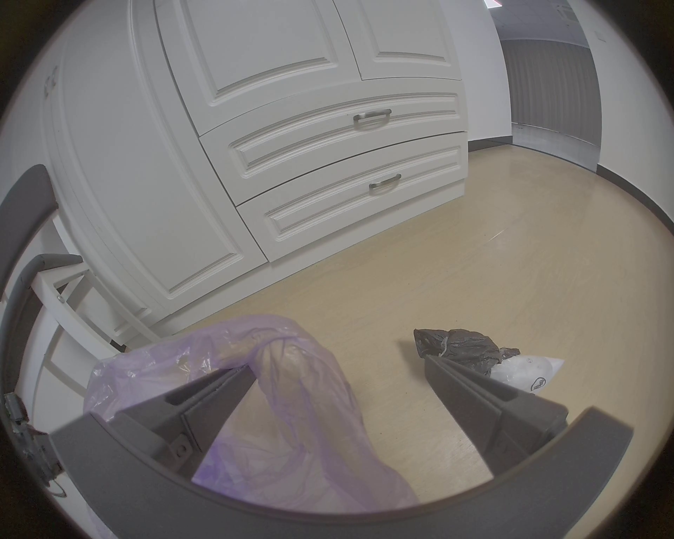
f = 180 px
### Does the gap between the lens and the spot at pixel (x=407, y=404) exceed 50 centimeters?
No.

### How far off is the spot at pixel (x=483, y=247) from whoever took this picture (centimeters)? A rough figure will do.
42 centimeters.

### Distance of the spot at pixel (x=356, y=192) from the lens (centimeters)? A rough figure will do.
Depth: 47 centimeters.

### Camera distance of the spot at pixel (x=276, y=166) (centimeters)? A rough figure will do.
Maybe 37 centimeters.

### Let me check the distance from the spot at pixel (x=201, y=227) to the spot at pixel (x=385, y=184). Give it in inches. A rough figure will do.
About 20 inches apart.

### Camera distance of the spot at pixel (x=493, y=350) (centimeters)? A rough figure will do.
Its depth is about 17 centimeters.

